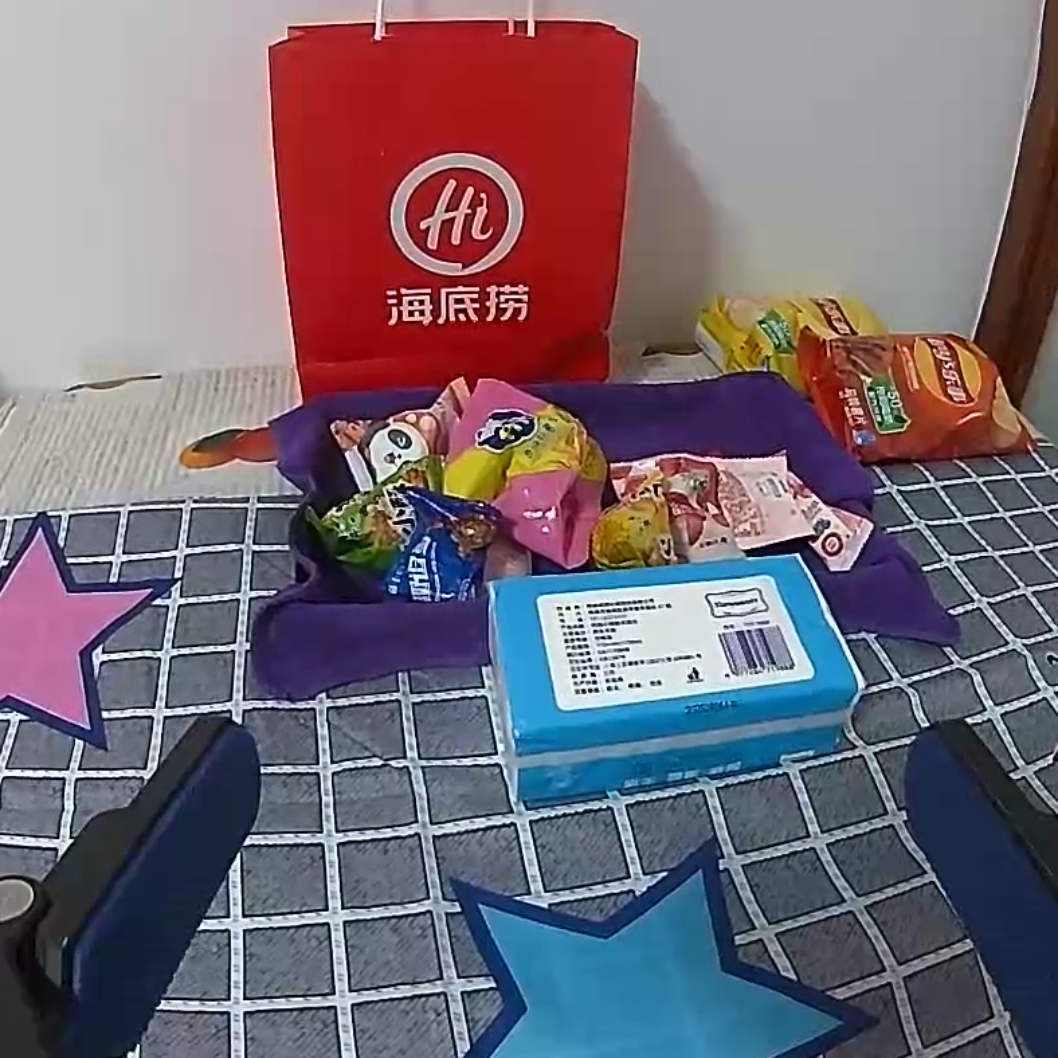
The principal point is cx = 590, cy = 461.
**Question:** With the camera at the origin and axes x right, y down, z forward, what are the coordinates of the pink star in centimeters?
**Answer:** [-31.7, 8.4, 38.1]

